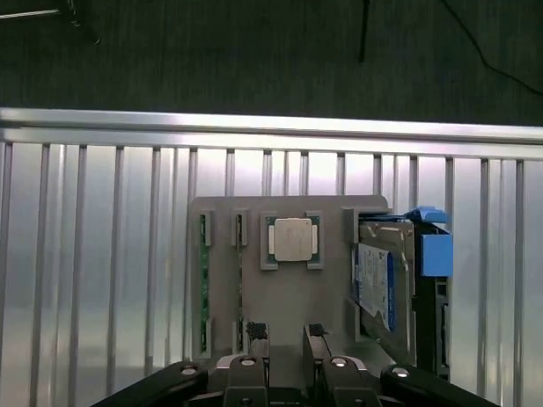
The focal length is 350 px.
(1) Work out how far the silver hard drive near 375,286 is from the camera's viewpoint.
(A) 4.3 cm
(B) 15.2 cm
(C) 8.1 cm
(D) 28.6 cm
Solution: D
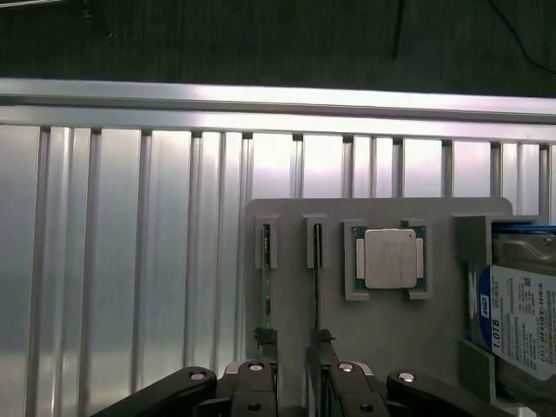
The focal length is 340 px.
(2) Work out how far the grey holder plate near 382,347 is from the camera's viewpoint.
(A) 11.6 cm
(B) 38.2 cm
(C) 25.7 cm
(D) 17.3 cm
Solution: C
